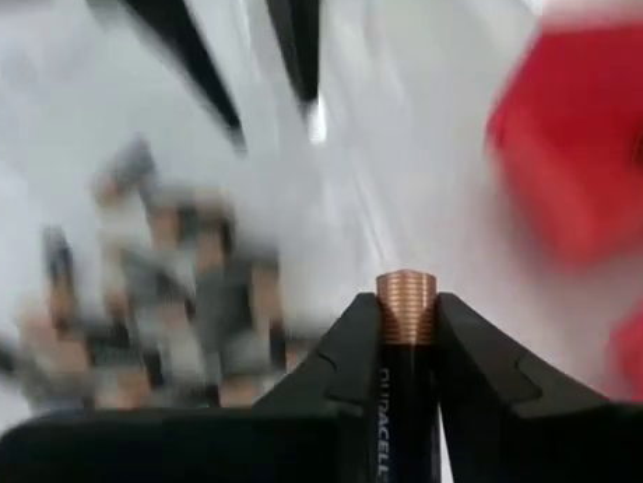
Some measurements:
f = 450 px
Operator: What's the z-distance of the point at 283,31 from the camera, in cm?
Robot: about 18.5 centimetres
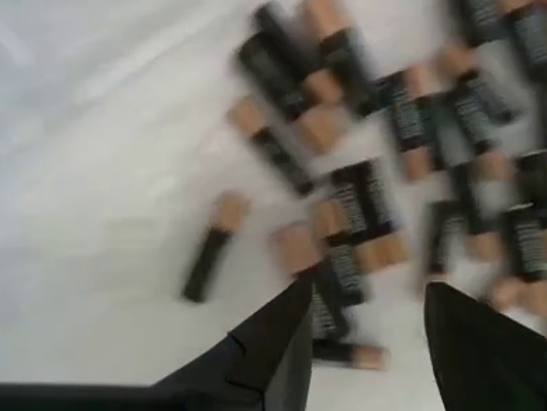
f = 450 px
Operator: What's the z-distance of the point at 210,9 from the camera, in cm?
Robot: about 17.0 centimetres
